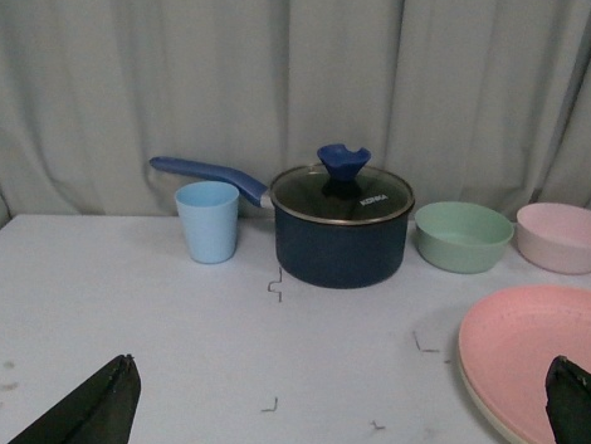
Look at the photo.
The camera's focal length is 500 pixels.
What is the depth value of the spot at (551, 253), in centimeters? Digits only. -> 60.4
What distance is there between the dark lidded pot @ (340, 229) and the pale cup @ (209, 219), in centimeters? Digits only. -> 15.6
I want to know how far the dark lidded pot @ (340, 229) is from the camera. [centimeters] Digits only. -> 53.1
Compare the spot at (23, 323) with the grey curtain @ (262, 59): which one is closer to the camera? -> spot at (23, 323)
